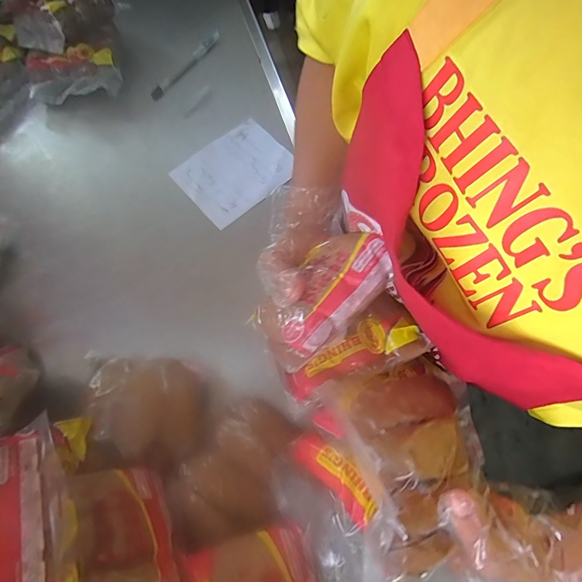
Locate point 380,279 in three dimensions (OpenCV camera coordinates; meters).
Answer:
(0.071, -0.009, 0.300)

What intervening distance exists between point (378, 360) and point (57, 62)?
54.8cm

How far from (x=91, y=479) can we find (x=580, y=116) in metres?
0.370

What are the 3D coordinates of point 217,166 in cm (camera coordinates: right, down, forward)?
(-9.4, -16.0, 48.0)

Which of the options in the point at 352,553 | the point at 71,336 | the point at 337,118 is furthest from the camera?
the point at 71,336

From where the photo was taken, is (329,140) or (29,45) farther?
(29,45)

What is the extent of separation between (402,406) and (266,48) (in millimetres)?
531

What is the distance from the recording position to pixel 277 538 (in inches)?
11.18

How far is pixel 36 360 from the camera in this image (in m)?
0.390

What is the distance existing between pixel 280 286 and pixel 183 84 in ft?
1.256

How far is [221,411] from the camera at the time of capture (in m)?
0.362

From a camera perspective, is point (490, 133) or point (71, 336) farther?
point (71, 336)

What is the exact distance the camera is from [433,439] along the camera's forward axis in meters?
0.271

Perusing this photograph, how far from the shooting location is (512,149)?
17.5cm

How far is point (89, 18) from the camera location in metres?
0.491

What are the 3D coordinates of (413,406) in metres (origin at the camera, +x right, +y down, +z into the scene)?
(0.091, 0.086, 0.279)

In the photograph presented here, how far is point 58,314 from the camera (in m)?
0.413

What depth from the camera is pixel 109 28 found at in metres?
0.513

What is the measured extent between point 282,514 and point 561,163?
0.295 metres

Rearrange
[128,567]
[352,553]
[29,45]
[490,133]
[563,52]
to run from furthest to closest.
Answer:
[29,45]
[352,553]
[128,567]
[490,133]
[563,52]

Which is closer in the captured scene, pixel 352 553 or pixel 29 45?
pixel 352 553

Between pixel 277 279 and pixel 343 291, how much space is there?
0.183ft

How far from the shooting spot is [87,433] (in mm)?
321
